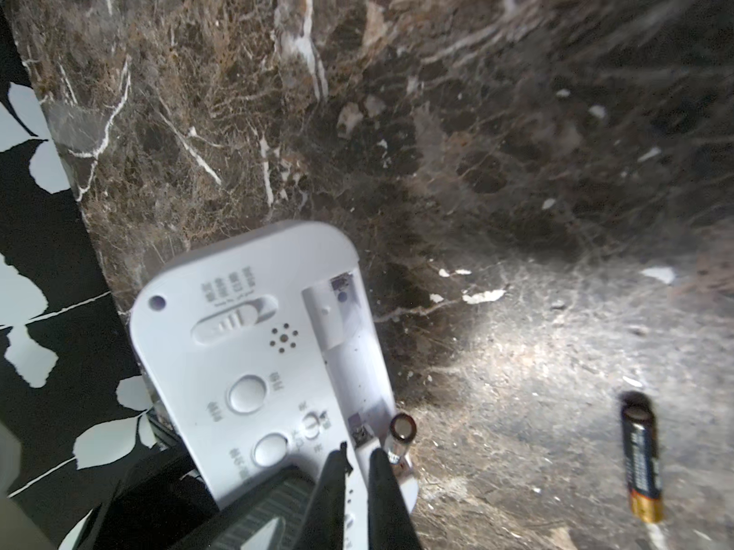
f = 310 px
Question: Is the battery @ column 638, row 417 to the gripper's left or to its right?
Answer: Right

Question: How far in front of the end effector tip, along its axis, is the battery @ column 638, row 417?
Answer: 2.0 cm

